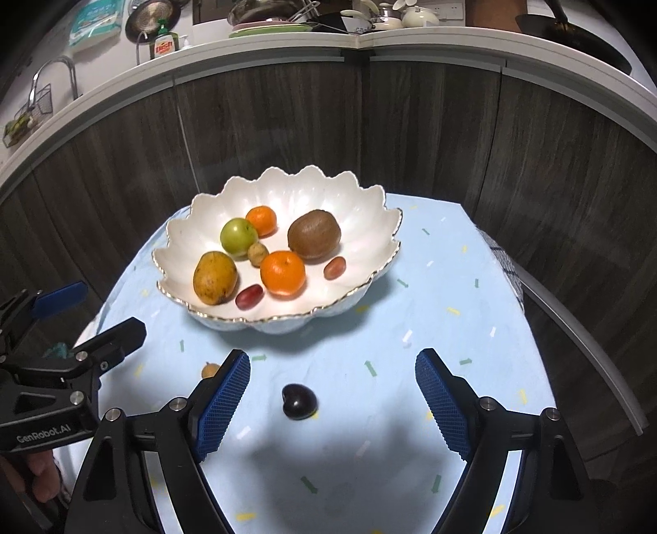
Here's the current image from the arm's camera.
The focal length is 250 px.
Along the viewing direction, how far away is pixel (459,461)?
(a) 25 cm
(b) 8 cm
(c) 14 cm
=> c
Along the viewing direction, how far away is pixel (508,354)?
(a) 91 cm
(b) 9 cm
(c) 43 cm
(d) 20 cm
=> d
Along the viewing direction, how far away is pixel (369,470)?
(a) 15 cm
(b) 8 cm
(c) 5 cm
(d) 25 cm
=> a
